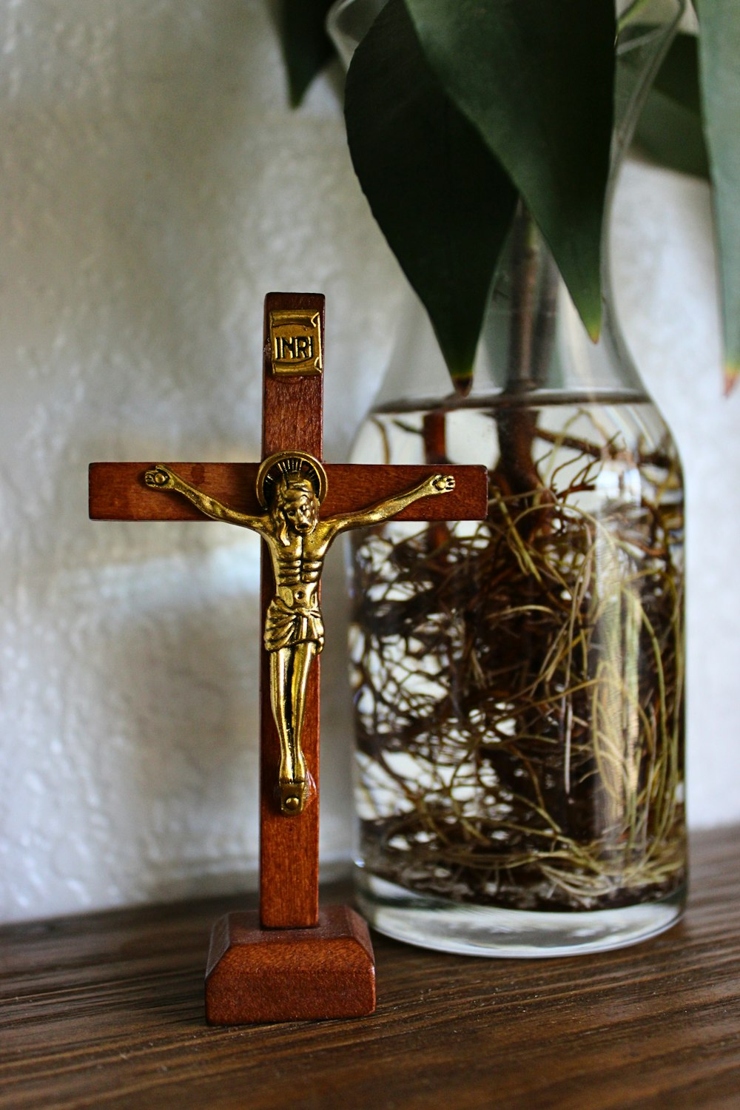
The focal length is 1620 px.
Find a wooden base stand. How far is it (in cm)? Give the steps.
Position in the image: (290, 970)
Opposite edges: (206, 977), (374, 963)
Size in the image = sqrt((374 - 206)**2 + (977 - 963)**2) = 169 px
True size ~ 3.7 cm
Distance from the camera = focal length * true size / size in the image = 1620 * 3.7 / 169 = 35.5 cm
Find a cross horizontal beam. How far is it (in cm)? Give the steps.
Position in the image: (240, 492)
Opposite edges: (90, 492), (486, 492)
Size in the image = 486 - 90 = 396 px
True size ~ 8.9 cm
Distance from the camera = focal length * true size / size in the image = 1620 * 8.9 / 396 = 36.4 cm
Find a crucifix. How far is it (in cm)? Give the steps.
Position in the image: (295, 548)
Opposite edges: (290, 293), (290, 1014)
Size in the image = 1014 - 293 = 721 px
True size ~ 16.1 cm
Distance from the camera = focal length * true size / size in the image = 1620 * 16.1 / 721 = 36.2 cm
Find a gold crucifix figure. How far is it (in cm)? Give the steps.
Position in the image: (294, 581)
Opposite edges: (291, 814), (297, 451)
Size in the image = sqrt((297 - 291)**2 + (814 - 451)**2) = 363 px
True size ~ 8.1 cm
Distance from the camera = focal length * true size / size in the image = 1620 * 8.1 / 363 = 36.1 cm
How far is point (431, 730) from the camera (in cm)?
38.9
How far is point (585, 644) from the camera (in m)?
0.382
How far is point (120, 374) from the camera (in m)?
0.434
